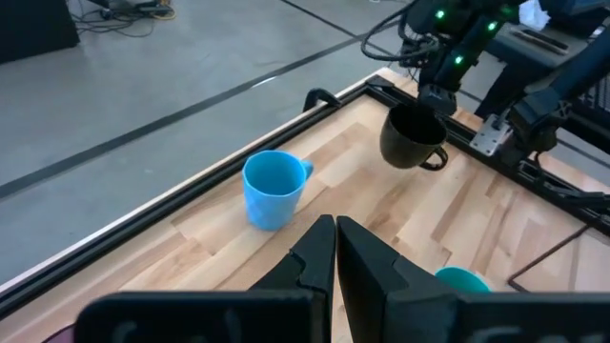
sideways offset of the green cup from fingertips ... 15.9 cm right
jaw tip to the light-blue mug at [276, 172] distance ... 37.8 cm
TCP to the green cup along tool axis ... 19.4 cm
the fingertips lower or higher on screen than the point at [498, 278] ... higher
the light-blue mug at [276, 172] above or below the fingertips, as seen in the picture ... above
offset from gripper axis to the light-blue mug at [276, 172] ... 5.9 cm left and 10.6 cm down
